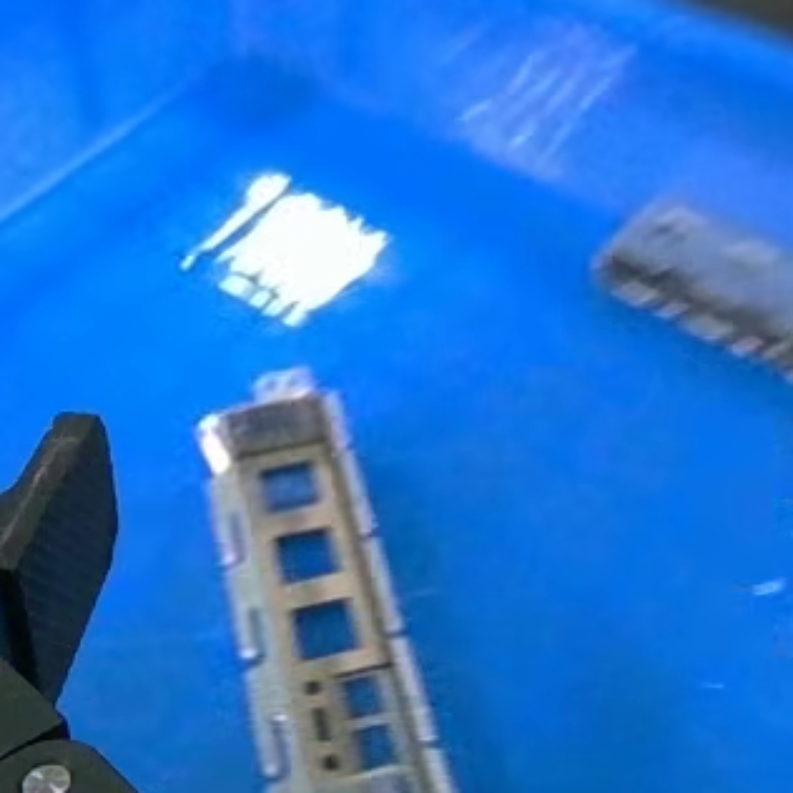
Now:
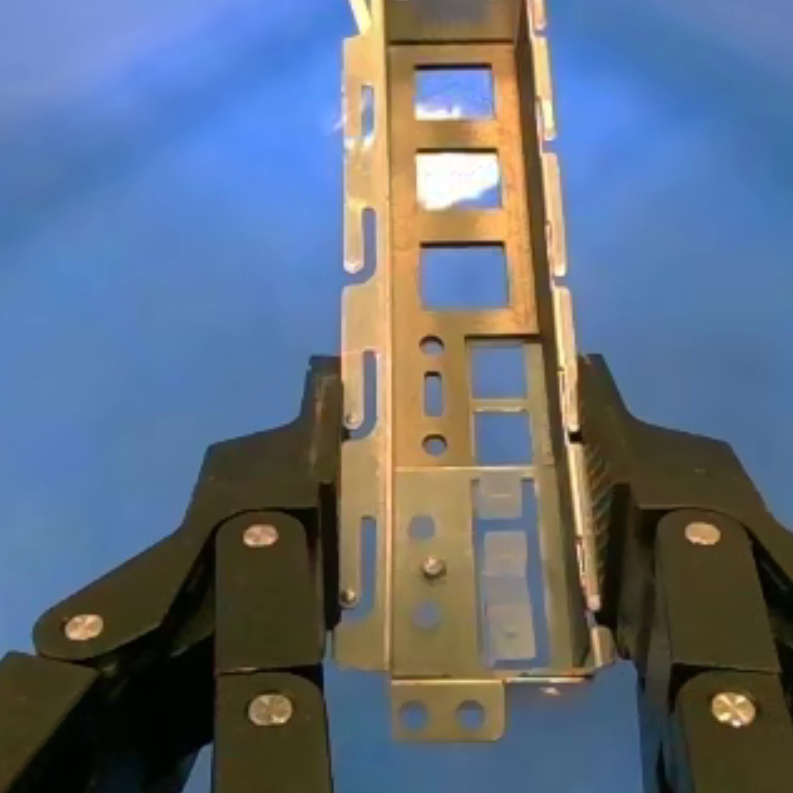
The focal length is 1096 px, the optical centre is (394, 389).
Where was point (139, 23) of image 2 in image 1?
out of view
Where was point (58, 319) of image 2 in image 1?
out of view
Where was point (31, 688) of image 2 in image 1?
on the gripper
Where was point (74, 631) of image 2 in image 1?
on the gripper
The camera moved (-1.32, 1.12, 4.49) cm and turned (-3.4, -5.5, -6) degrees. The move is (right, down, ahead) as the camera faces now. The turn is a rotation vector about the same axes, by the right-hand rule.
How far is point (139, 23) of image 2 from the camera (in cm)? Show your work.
Same point in image 1: out of view, so can't triangulate
Depth by eye ≈ 30.5 cm
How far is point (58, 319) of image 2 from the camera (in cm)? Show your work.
Same point in image 1: out of view, so can't triangulate
Depth by eye ≈ 25.4 cm
